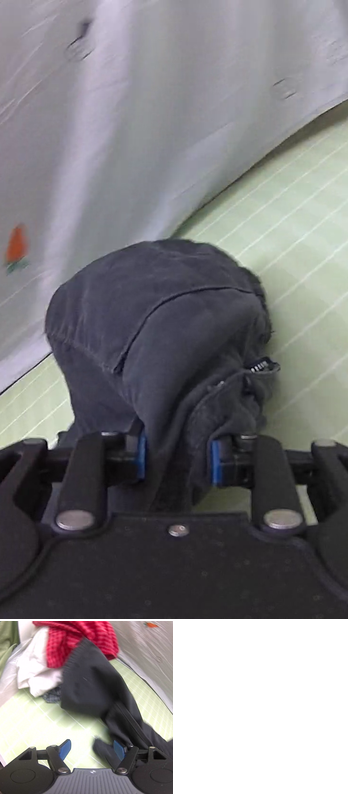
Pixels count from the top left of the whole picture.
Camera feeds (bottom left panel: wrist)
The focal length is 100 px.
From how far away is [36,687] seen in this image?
260 mm

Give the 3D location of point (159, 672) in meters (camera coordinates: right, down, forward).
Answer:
(0.377, -0.200, 0.393)

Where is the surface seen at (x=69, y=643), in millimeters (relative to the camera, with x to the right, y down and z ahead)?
(-49, -175, 226)

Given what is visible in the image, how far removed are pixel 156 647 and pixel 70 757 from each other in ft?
1.896

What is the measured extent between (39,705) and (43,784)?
0.886 feet

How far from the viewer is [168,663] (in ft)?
1.056

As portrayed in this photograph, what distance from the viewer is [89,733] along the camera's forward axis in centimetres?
26.9

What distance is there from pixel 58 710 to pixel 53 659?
154 mm

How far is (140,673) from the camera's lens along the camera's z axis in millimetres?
477

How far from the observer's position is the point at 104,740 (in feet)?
0.878

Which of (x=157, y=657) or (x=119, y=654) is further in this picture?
(x=119, y=654)

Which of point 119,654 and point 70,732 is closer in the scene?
point 70,732

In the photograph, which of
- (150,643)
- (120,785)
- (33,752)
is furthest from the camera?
(150,643)

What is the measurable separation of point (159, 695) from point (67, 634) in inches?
21.01

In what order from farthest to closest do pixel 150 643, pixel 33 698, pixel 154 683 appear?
pixel 154 683 > pixel 150 643 > pixel 33 698

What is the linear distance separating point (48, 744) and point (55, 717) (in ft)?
0.253

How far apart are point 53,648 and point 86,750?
0.969 feet

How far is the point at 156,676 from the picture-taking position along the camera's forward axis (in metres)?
0.422

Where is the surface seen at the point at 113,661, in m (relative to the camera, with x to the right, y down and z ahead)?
(0.145, -0.254, 0.490)

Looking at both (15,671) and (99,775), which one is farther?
(15,671)

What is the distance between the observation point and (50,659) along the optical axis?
25.0cm

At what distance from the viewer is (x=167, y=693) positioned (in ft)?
1.376

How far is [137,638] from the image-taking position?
0.366 m
